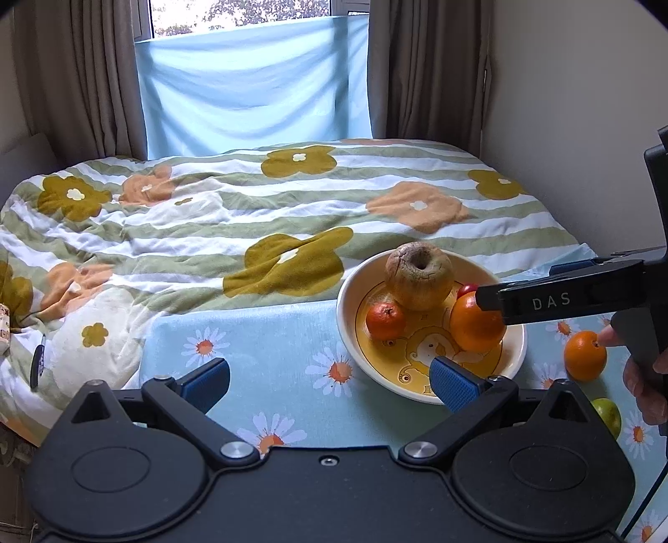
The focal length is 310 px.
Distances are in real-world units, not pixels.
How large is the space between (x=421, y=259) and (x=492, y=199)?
742 millimetres

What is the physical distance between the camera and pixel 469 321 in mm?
266

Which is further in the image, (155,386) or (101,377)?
(101,377)

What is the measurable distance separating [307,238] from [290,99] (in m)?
0.955

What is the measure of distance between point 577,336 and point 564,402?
0.879 feet

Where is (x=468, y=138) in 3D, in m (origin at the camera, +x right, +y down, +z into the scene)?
(0.676, -0.732, 1.274)

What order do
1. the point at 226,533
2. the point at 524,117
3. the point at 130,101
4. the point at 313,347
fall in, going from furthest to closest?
the point at 130,101 → the point at 524,117 → the point at 313,347 → the point at 226,533

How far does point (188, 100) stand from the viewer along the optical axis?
1163 mm

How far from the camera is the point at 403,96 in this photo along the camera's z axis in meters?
1.194

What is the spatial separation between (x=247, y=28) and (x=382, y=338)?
145.6cm

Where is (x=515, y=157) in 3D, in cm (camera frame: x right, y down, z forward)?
(79.0, -56.1, 105.9)

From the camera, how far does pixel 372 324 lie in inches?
11.61

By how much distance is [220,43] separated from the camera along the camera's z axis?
3.313ft

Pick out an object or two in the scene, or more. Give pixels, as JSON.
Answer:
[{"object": "green fruit", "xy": [608, 413]}]

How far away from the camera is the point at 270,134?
1354mm

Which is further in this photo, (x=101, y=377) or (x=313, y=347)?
(x=101, y=377)

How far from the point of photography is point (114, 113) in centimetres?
99.1

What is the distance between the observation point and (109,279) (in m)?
0.661
